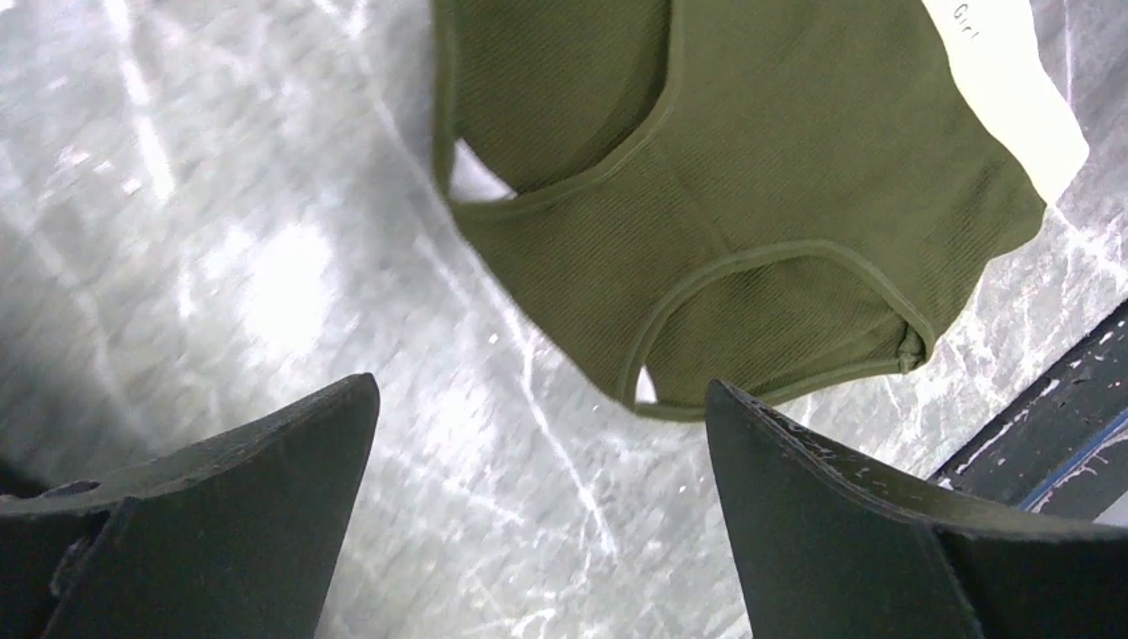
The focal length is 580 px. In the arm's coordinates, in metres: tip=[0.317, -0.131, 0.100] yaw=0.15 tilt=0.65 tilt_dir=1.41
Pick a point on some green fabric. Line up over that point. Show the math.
Green fabric: pixel (757, 220)
Where the gripper would land: (497, 305)
Offset right in the image ~ 0.112 m
Offset up in the image ~ 0.034 m
Image right, in the arm's axes = (cos(yaw), sin(yaw)) = (cos(0.15), sin(0.15)) = (0.989, 0.149)
Image up, in the arm's axes = (-sin(yaw), cos(yaw)) = (-0.149, 0.989)
Move = offset right * image right + offset up * image up = 0.112 * (0.989, 0.149) + 0.034 * (-0.149, 0.989) = (0.106, 0.050) m
Goal = tip + move = (0.317, -0.131) + (0.106, 0.050) = (0.423, -0.081) m
Length of the move = sqrt(0.106**2 + 0.050**2) = 0.117 m
Lined up before moving (within 0.02 m)? 0.117 >= 0.02, so no
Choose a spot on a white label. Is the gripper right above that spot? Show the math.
White label: pixel (985, 27)
Where the gripper would land: (497, 305)
Offset right in the image ~ 0.213 m
Offset up in the image ~ 0.115 m
Image right, in the arm's axes = (cos(yaw), sin(yaw)) = (cos(0.15), sin(0.15)) = (0.989, 0.149)
Image up, in the arm's axes = (-sin(yaw), cos(yaw)) = (-0.149, 0.989)
Move = offset right * image right + offset up * image up = 0.213 * (0.989, 0.149) + 0.115 * (-0.149, 0.989) = (0.194, 0.145) m
Goal = tip + move = (0.317, -0.131) + (0.194, 0.145) = (0.511, 0.014) m
Length of the move = sqrt(0.194**2 + 0.145**2) = 0.242 m
Lined up (within 0.02 m)? 0.242 >= 0.02, so no
